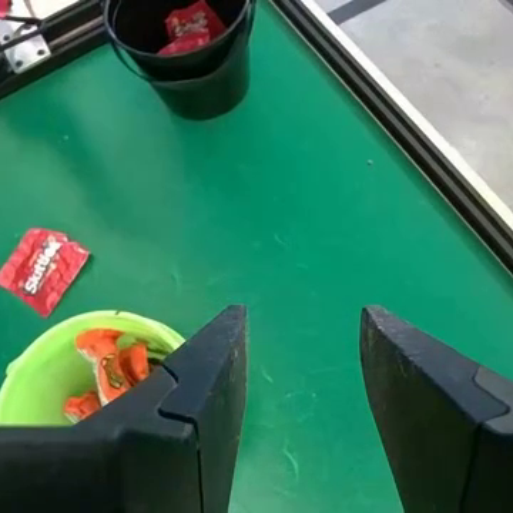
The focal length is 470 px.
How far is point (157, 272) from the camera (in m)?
0.473
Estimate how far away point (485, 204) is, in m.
0.445
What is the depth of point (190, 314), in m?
0.452
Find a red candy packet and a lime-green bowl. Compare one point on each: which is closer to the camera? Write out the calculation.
Red candy packet: at (40, 270), depth ≈ 47.9 cm
Lime-green bowl: at (50, 372), depth ≈ 35.9 cm
Comparison: 35.9 < 47.9
Closer to the camera: lime-green bowl
